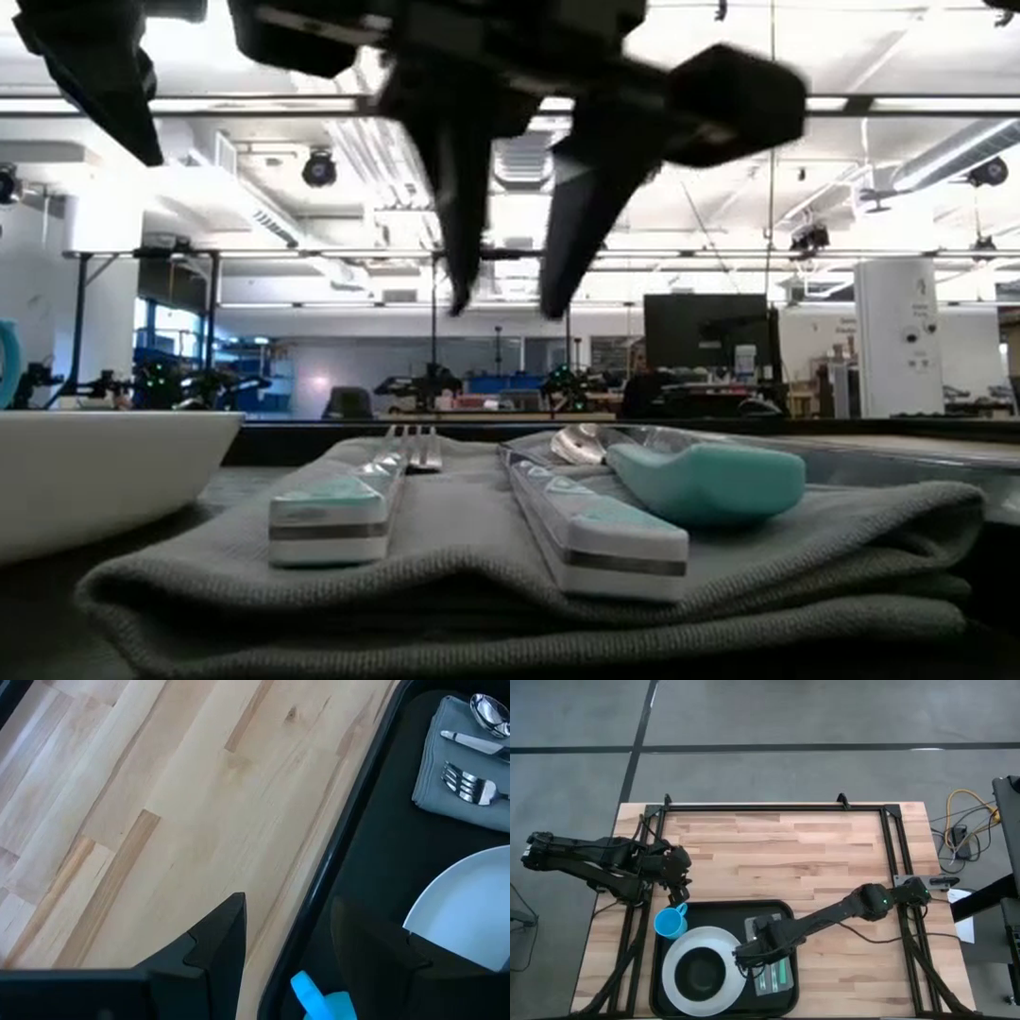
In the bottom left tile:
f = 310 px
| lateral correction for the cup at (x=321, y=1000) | Right. |
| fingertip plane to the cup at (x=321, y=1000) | 3 inches. |
